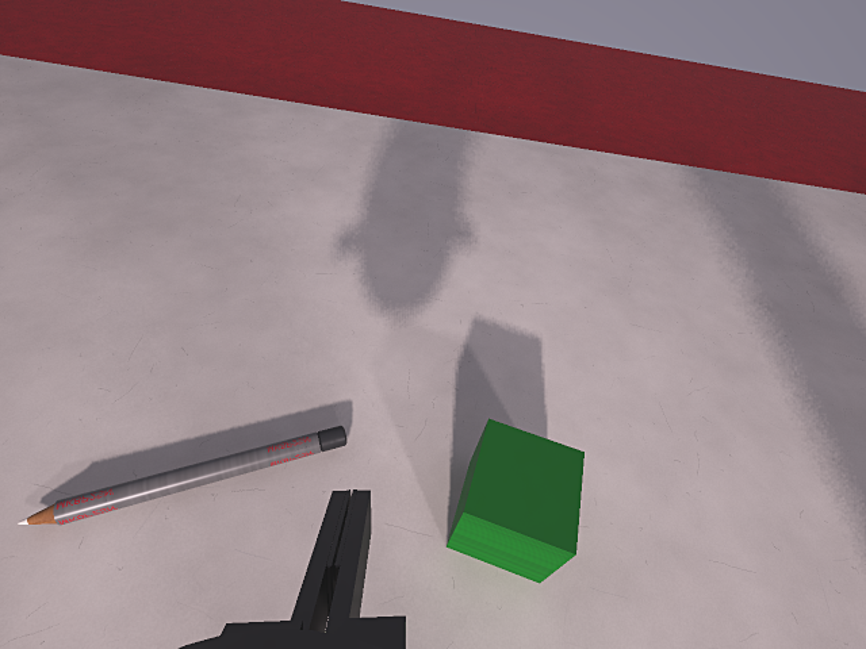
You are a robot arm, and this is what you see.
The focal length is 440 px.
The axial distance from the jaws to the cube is 3 cm.
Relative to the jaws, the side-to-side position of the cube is 6 cm to the right.
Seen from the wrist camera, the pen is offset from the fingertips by 8 cm to the left.
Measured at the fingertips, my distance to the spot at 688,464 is 20 cm.
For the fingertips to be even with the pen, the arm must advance 6 cm.
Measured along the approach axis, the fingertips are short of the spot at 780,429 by 12 cm.
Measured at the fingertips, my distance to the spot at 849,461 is 30 cm.
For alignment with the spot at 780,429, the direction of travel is right.
